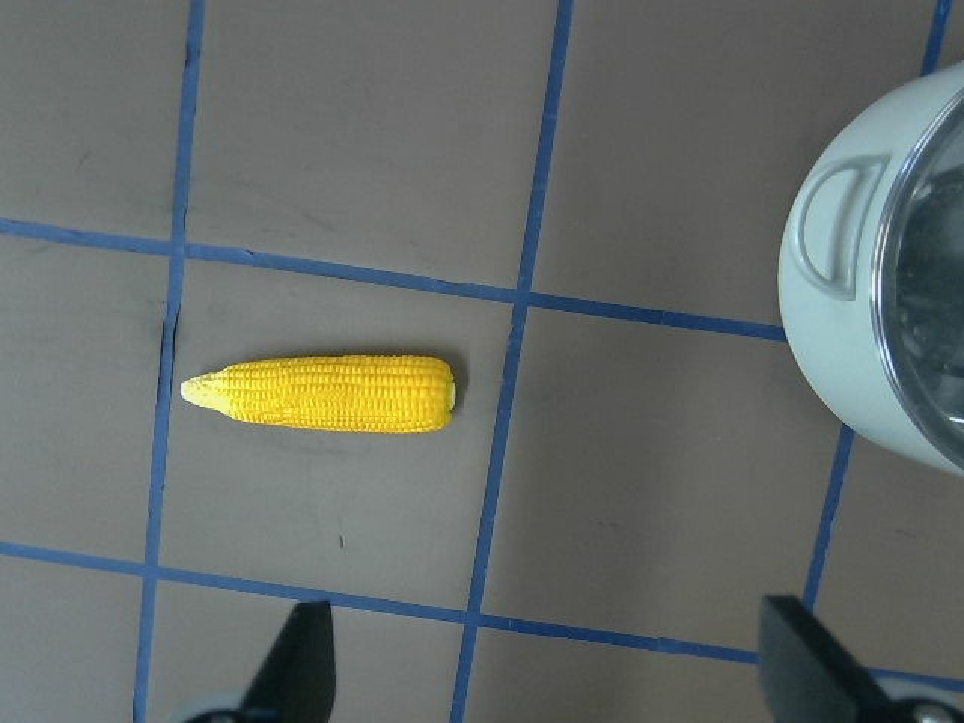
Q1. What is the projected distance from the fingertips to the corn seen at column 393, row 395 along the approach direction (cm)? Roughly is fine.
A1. 29

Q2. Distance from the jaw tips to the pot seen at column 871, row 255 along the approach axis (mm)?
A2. 193

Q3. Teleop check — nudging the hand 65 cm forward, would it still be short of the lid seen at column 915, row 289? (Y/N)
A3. N

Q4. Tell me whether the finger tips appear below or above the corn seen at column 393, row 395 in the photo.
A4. below

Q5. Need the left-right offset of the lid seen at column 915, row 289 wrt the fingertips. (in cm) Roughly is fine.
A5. 26 to the right

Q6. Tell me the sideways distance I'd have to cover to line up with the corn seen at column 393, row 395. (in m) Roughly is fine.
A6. 0.07 to the left

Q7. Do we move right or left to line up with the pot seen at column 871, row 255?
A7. right

